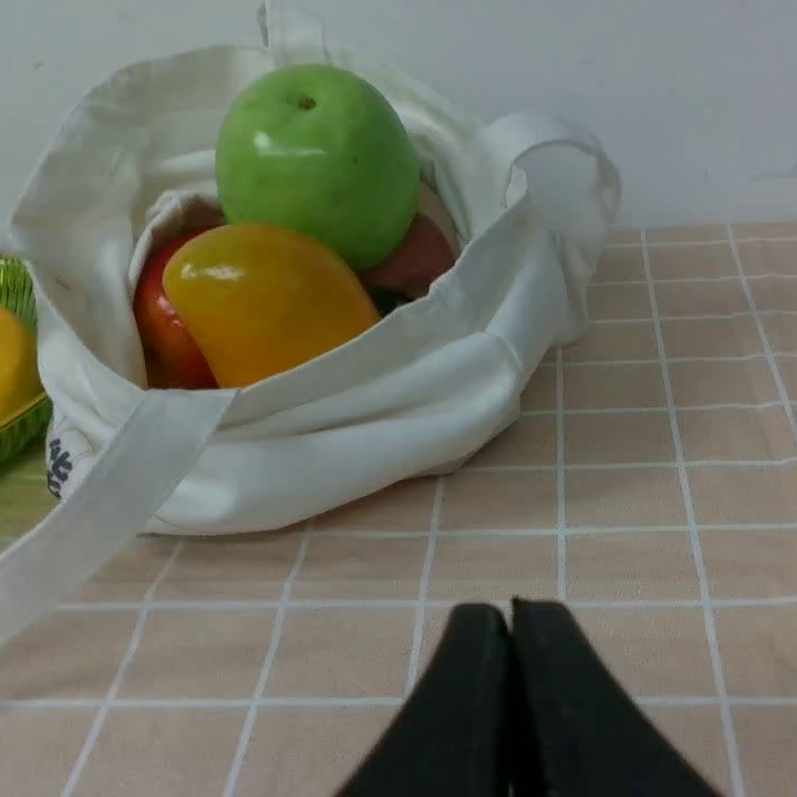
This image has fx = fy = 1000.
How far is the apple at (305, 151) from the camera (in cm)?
37.8
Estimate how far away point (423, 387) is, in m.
0.35
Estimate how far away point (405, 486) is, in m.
0.41
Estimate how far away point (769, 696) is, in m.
0.31
